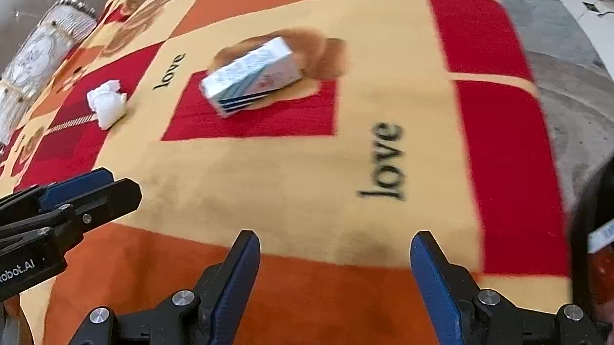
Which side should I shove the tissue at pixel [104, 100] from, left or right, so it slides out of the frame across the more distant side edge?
Left.
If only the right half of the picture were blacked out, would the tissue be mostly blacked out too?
No.
